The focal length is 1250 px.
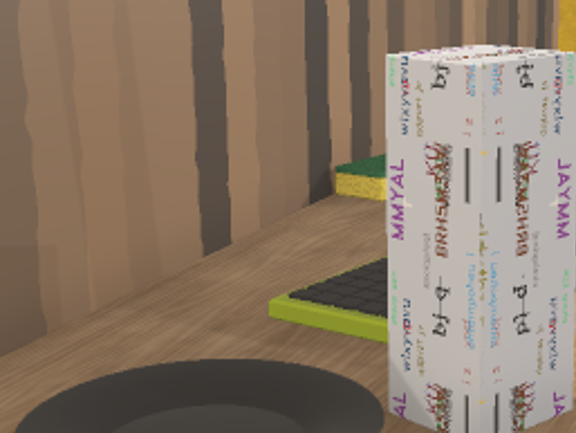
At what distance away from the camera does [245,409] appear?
673 mm

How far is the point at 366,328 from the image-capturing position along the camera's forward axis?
78.5 centimetres

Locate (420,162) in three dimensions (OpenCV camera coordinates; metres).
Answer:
(0.066, -0.027, 0.619)

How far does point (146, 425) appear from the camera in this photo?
2.159 feet

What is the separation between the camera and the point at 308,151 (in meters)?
1.167

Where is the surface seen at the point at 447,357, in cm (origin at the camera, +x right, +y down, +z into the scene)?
(8.0, 7.1, 62.6)

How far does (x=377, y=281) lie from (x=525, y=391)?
0.773 feet

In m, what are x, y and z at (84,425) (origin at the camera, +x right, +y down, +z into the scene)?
(-0.103, 0.106, 0.648)

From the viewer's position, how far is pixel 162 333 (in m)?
0.817

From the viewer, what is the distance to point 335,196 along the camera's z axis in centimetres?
120.5

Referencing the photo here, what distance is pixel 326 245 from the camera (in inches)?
40.24

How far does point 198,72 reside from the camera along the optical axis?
978mm

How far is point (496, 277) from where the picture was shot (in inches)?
23.84
